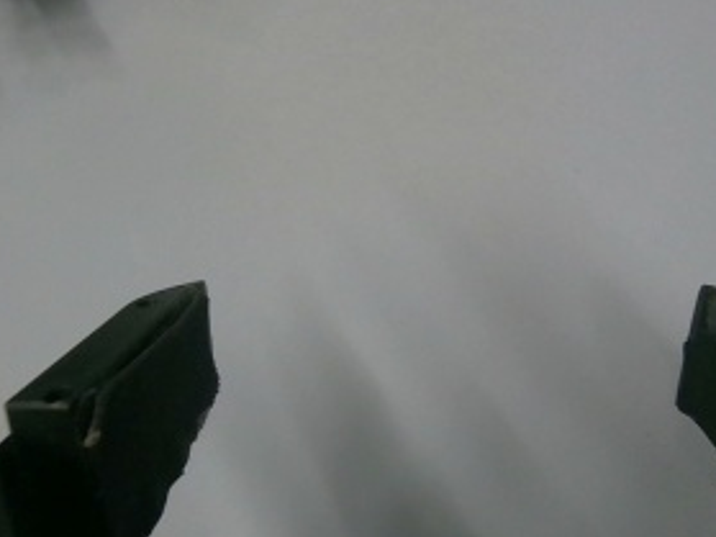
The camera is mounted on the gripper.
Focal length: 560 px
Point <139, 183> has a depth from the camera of 21.3 centimeters.
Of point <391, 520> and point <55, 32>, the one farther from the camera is point <55, 32>.
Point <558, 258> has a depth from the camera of 16.5 centimeters.
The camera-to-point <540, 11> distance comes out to 22.8 centimeters.
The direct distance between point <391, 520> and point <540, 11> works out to 20.4 centimeters.
